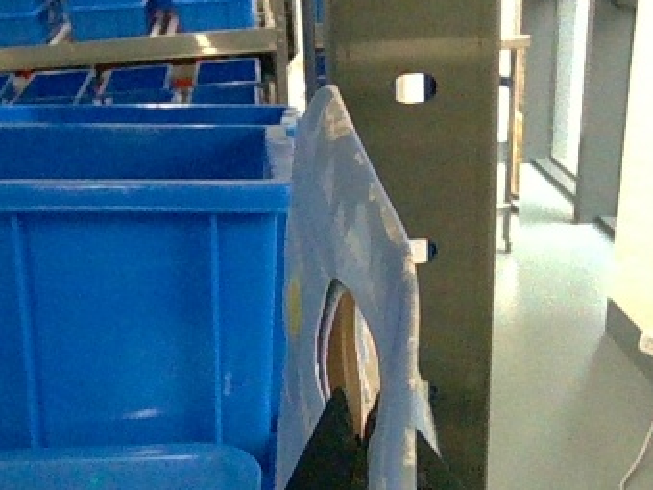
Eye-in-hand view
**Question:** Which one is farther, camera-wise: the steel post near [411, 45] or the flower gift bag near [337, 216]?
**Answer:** The steel post.

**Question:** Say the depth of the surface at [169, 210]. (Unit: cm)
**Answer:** Roughly 38.0 centimetres.

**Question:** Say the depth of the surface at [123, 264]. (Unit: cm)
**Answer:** Roughly 39.2 centimetres.

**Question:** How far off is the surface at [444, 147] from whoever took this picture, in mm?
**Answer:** Roughly 224 millimetres.

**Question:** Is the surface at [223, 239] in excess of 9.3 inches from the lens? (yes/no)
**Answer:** Yes.

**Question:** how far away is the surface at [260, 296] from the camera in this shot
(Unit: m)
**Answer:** Roughly 0.405 metres.

